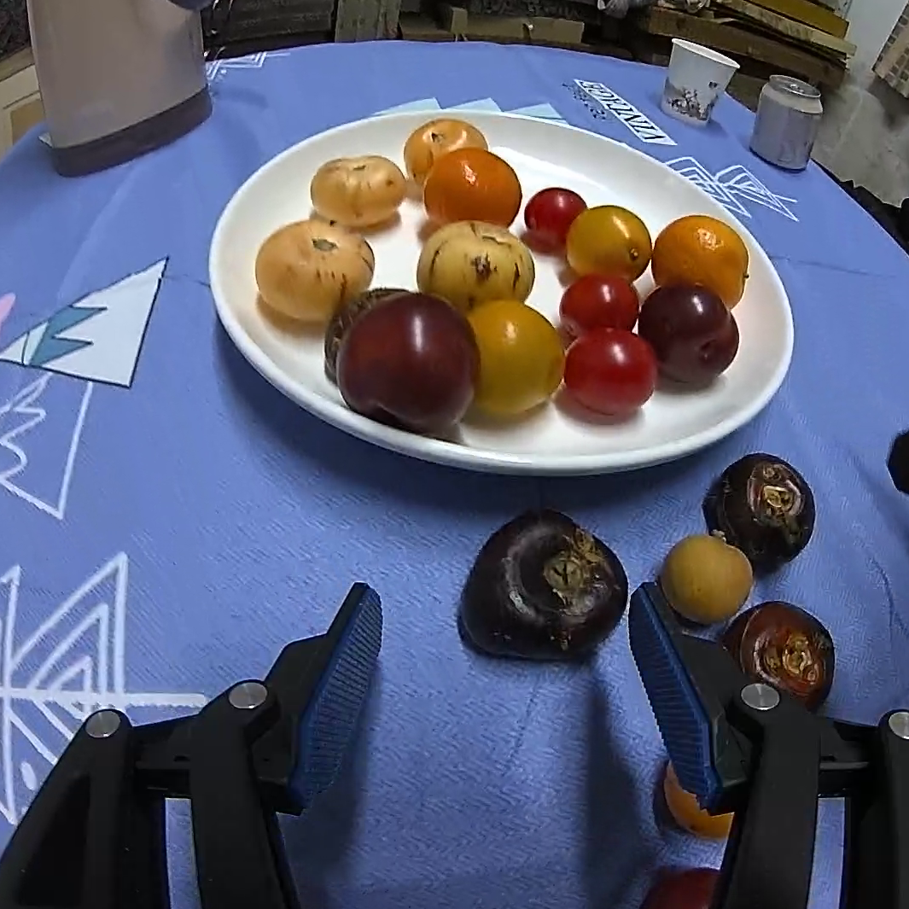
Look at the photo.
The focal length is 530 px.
(1) Would a person facing the camera need to reach to their right to get the tall beige thermos jug?
Solution: yes
(2) A curtain drawn across the picture starting from the left side would cover which first, the big dark chestnut-like fruit at x=544, y=593 or the tall beige thermos jug?
Solution: the tall beige thermos jug
(3) Which vertical line of a 3x3 composition grid lies closer to the dark brown fruit at x=782, y=647: left or right?
Solution: right
(4) Suppose the picture is shown in a mirror. Does the paper cup then appear on the right?
Solution: no
(5) Stitching this image onto the right end of a panorama, would the paper cup sit nearer the stitch line than the far edge?
Solution: no
